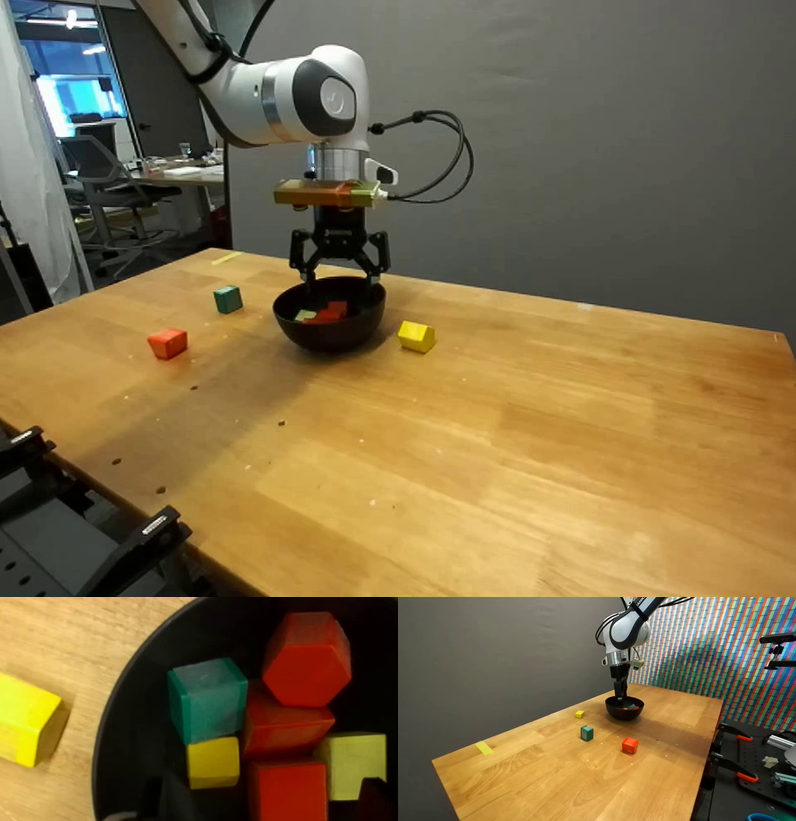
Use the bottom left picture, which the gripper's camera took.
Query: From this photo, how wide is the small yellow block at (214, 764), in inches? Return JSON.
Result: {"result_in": 1.1}
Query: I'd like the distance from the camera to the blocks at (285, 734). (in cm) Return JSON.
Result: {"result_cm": 17.8}
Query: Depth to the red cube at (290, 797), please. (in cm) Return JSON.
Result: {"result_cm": 18.1}
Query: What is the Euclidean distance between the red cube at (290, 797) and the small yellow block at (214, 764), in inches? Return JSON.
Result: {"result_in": 1.7}
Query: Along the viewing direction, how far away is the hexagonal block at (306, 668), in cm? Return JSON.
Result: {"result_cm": 16.2}
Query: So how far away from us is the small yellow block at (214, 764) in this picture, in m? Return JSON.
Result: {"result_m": 0.191}
